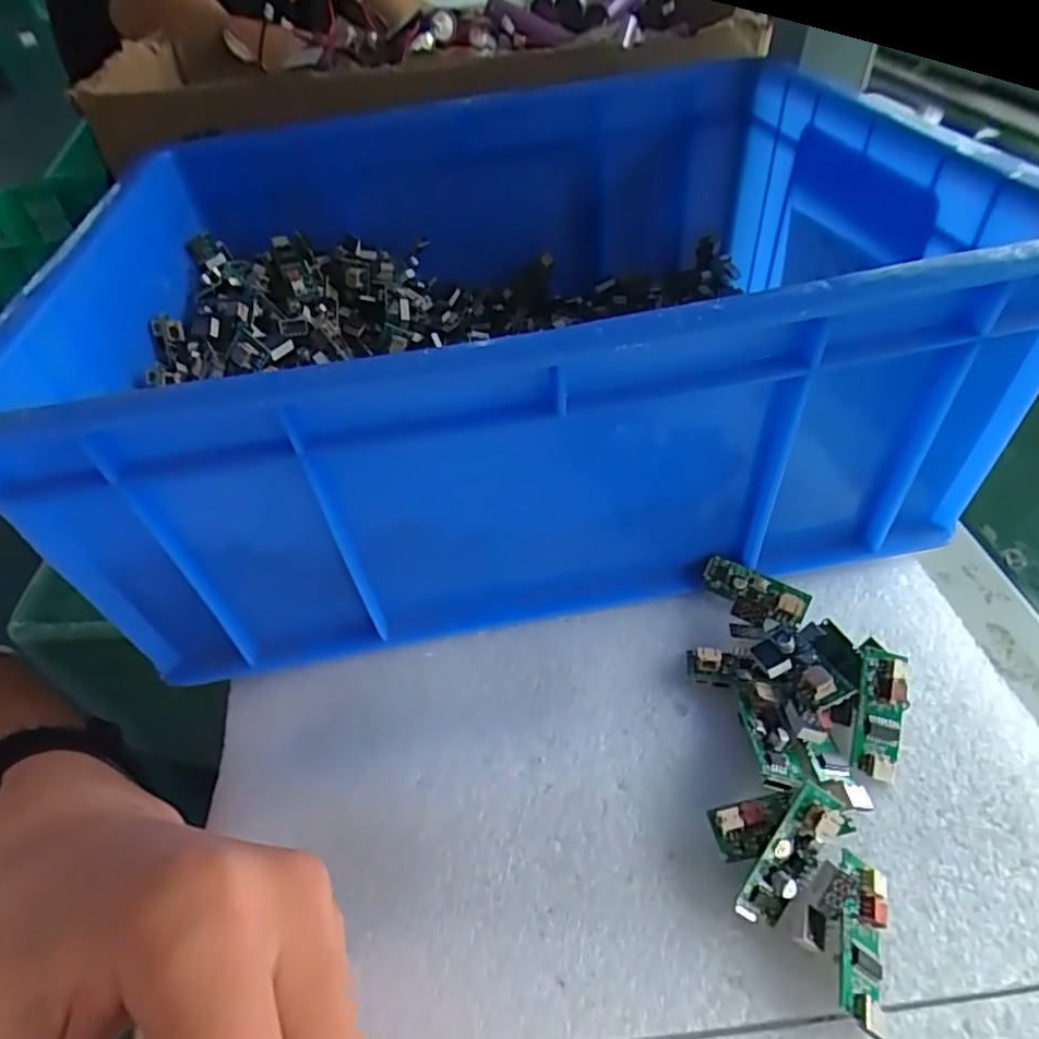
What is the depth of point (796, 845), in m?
0.167
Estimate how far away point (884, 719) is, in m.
0.197
